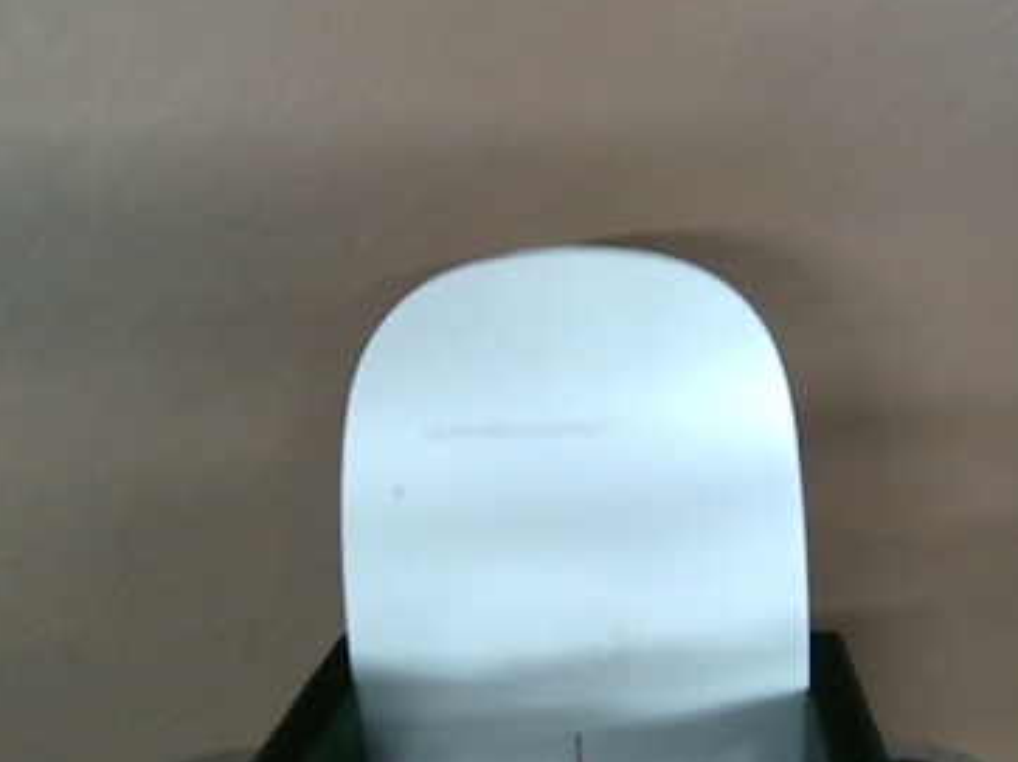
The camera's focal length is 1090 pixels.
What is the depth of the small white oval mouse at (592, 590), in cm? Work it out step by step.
Actual span ≈ 6.1 cm
Edges: (347, 590), (805, 590)
Apparent span = 805 - 347 = 458 px
Depth = focal length × actual span / apparent span = 1090 × 6.1 / 458 = 14.5 cm
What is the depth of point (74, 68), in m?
0.15
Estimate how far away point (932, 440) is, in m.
0.16
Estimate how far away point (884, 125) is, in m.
0.15
